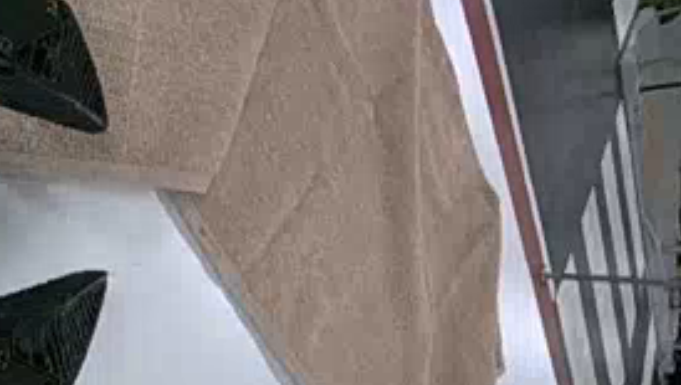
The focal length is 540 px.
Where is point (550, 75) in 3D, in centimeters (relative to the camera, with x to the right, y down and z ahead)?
(143.3, -80.3, 384.0)

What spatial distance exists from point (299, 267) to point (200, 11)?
0.156m

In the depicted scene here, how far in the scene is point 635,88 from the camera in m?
6.365

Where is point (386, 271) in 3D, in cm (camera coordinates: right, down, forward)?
(3.3, 5.9, 40.5)

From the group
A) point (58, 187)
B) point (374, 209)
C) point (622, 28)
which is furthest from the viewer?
point (622, 28)

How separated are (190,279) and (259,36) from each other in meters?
0.132

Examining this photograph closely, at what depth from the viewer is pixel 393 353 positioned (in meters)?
0.409

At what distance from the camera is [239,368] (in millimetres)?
288

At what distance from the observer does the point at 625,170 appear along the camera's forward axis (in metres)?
5.847

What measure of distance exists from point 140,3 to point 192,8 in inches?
1.09

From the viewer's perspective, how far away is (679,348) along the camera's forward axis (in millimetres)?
7363

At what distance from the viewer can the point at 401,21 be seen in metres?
0.410

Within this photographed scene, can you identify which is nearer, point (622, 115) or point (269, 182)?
point (269, 182)

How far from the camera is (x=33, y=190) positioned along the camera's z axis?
0.666 feet

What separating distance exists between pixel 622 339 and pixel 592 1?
10.561 feet

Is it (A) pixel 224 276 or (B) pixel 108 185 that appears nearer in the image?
(B) pixel 108 185

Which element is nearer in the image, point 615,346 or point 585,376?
point 585,376

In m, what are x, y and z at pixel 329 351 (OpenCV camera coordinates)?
(-0.008, 0.103, 0.347)

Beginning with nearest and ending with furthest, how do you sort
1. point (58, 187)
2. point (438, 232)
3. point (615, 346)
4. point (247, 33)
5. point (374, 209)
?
point (58, 187) → point (247, 33) → point (374, 209) → point (438, 232) → point (615, 346)

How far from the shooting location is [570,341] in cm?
396.3

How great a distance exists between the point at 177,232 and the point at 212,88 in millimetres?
72

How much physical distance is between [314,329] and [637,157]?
7.018 metres

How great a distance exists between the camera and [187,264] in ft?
0.863
